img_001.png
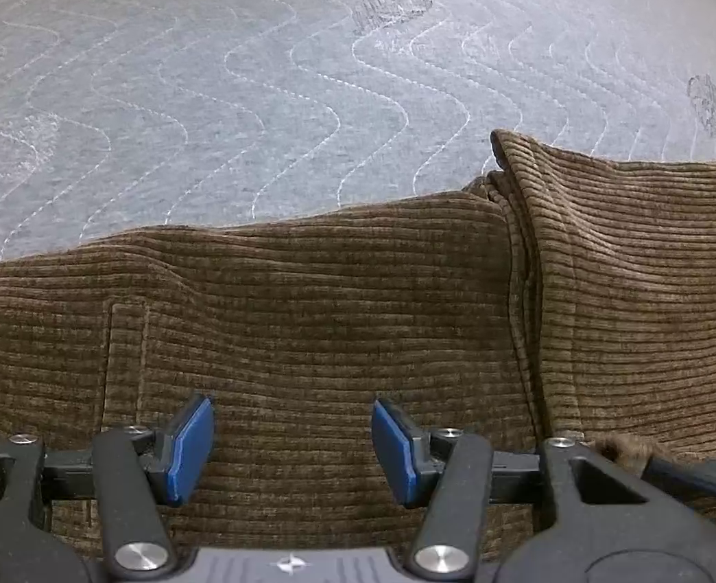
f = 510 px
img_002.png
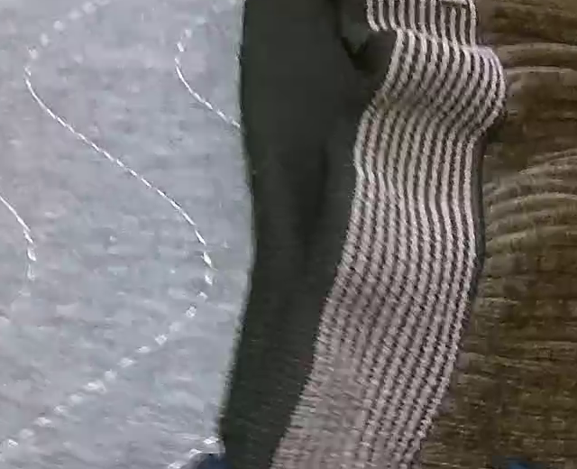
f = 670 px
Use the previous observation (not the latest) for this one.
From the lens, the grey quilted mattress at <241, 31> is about 39.6 centimeters away.
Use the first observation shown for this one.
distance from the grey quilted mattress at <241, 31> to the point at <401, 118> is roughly 16.4 centimeters
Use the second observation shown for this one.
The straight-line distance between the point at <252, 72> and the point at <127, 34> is 4.5 centimeters.
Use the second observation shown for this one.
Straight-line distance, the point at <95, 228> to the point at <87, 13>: 7.8 centimeters.
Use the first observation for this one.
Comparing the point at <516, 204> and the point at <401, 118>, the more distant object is the point at <401, 118>.
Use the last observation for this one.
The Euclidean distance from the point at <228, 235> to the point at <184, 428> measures 5.2 centimeters.
